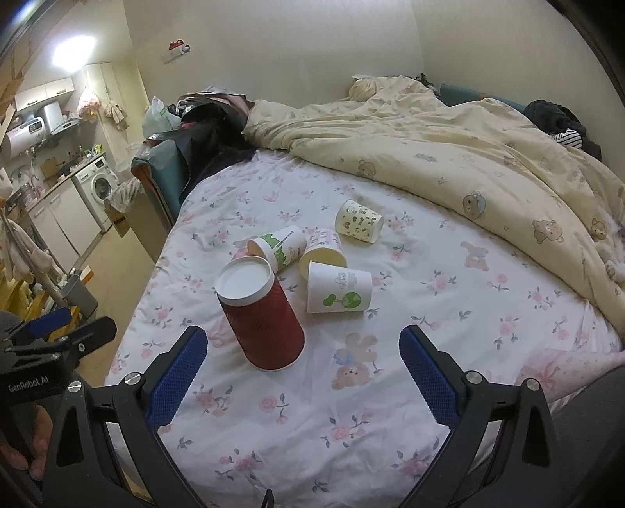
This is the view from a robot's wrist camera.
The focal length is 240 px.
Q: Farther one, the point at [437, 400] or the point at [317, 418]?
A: The point at [317, 418].
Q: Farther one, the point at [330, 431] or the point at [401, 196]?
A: The point at [401, 196].
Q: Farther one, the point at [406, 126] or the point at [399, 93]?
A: The point at [399, 93].
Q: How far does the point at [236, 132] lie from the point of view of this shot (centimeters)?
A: 108.4 centimetres.
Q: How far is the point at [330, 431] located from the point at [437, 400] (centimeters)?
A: 17.7 centimetres.
